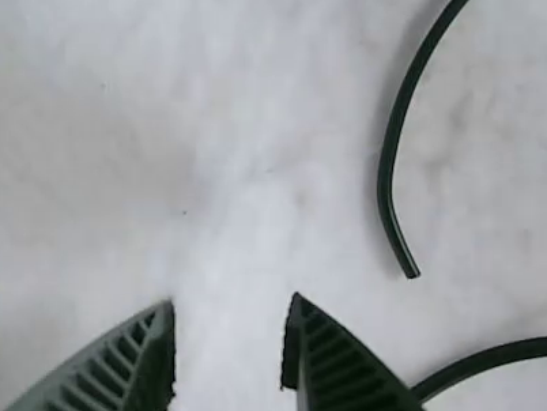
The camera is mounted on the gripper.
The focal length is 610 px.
### From the camera, how far is the spot at (350, 200) (cm)?
approximately 16.0 centimetres

### Please report the distance between the lens and the spot at (162, 202). Answer in cm.
approximately 15.9 centimetres

### Not the pixel distance, the real one: how far is the spot at (444, 168) from the spot at (350, 200) (cm)?
approximately 2.4 centimetres

### What is the true 3D distance from the spot at (162, 202) to the spot at (274, 90) (cm)?
approximately 4.1 centimetres

### How far would I have to move to get from the spot at (482, 162) to the spot at (481, 274) in a straight line (cm)?
approximately 2.8 centimetres

### what is distance of the spot at (274, 90) to the camera
Answer in cm.
approximately 15.7 centimetres

### What's the range from the camera to the spot at (444, 168) (cm)?
approximately 16.0 centimetres

### What depth does the camera see the spot at (481, 274) at (cm)?
approximately 16.3 centimetres

